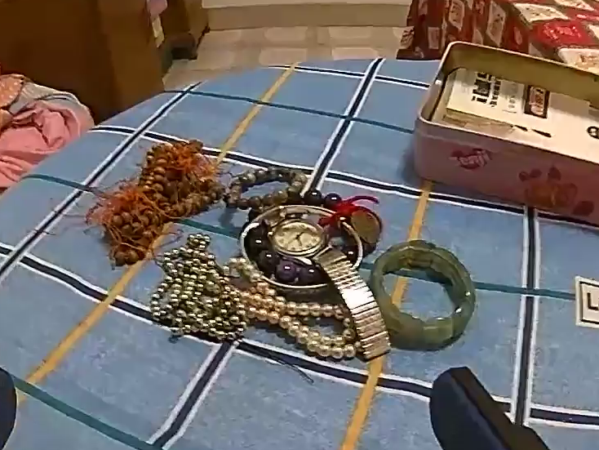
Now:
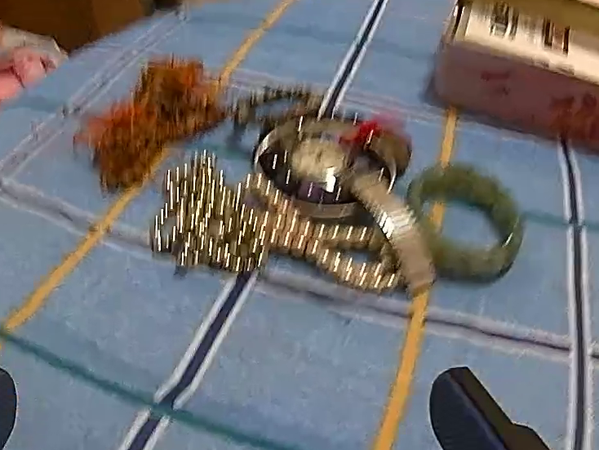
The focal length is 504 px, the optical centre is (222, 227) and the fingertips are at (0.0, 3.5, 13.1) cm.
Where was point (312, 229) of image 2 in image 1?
[285, 303]
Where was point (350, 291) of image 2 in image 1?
[316, 356]
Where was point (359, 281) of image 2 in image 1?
[324, 348]
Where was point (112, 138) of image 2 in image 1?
[119, 217]
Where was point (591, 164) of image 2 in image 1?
[556, 230]
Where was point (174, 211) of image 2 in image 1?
[170, 286]
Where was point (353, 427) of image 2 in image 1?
out of view
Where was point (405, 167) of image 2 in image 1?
[374, 244]
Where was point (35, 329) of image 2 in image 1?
[52, 385]
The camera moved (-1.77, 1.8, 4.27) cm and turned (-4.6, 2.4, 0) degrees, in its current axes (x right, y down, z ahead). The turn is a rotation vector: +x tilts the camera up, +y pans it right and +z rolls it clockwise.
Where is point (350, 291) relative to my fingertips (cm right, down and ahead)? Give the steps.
In image 1: (316, 356)
Lens distortion: small
With the camera's turn undone = (316, 356) rotated by (4.6, -2.4, 0) degrees = (293, 313)
Parallax in x = 293 - 350 = -57 px
Pixels from centre = 293 - 222 = 71 px
Depth = (focal length × move right - pixels from centre × move ahead) / parallax = (504 × (-1.77) - 71 × 4.27) / (-57) = (-892.08 - 303.17) / (-57) = -1195.25 / (-57) = 21.0 cm
Right of the camera = (x - centre x) × depth / focal length = (350 - 222) × 21.0 / 504 = 5.3 cm
Down from the camera = (y - centre y) × depth / focal length = (291 - 227) × 21.0 / 504 = 2.7 cm
Offset = (right, down, depth) - fingertips = (5.3, 2.7, 21.0) - (0.0, 3.5, 13.1) = (5.3, -0.8, 7.9) cm
Between the fingers? no
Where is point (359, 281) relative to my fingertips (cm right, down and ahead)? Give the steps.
In image 1: (324, 348)
Lens distortion: small
With the camera's turn undone = (324, 348) rotated by (4.6, -2.4, 0) degrees = (301, 305)
Parallax in x = 301 - 359 = -58 px
Pixels from centre = 301 - 222 = 79 px
Depth = (focal length × move right - pixels from centre × move ahead) / parallax = (504 × (-1.77) - 79 × 4.27) / (-58) = (-892.08 - 337.33) / (-58) = -1229.41 / (-58) = 21.2 cm
Right of the camera ≈ 6.0 cm
Down from the camera ≈ 2.3 cm
Offset = (right, down, depth) - fingertips = (6.0, 2.3, 21.2) - (0.0, 3.5, 13.1) = (6.0, -1.2, 8.1) cm
Between the fingers? no
